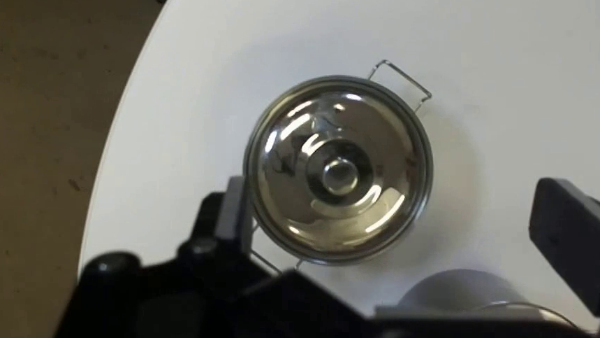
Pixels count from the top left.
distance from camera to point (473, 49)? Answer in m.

About 0.306 metres

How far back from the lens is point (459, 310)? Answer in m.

About 0.282 metres

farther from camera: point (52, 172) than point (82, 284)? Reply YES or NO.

YES

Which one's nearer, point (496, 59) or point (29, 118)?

Point (496, 59)

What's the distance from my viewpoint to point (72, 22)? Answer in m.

About 1.009 metres

